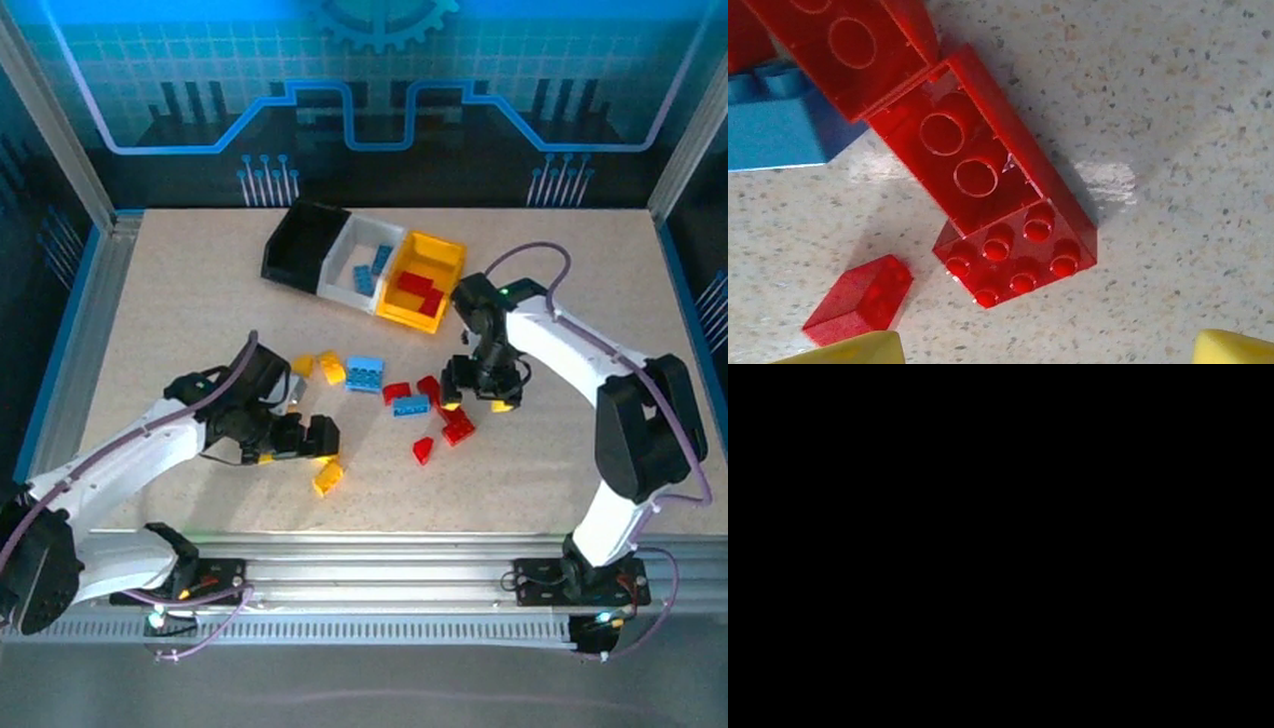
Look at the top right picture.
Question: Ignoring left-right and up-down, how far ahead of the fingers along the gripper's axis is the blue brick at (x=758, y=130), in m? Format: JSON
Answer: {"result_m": 0.040}

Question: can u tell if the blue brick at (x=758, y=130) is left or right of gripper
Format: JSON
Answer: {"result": "left"}

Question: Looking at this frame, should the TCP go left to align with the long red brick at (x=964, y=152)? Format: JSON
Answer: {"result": true}

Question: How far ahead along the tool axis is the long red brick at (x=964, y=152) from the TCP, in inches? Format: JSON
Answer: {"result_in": 2.0}

